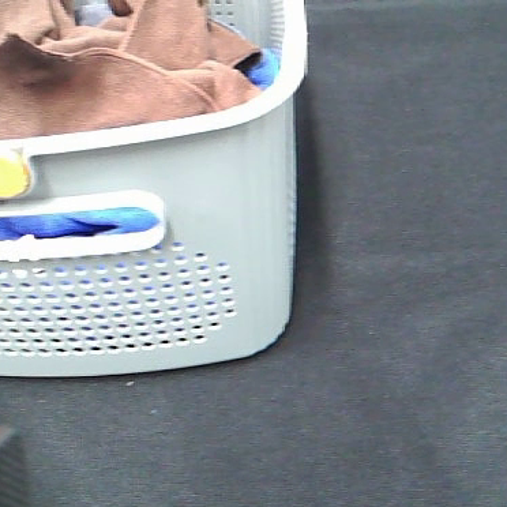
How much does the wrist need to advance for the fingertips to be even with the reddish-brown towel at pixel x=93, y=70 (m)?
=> 0.380 m
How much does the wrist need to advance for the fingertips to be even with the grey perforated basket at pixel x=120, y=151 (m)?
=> 0.185 m
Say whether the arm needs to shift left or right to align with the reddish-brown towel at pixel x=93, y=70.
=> left
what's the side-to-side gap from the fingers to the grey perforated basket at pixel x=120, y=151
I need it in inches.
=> left: 2.5 in
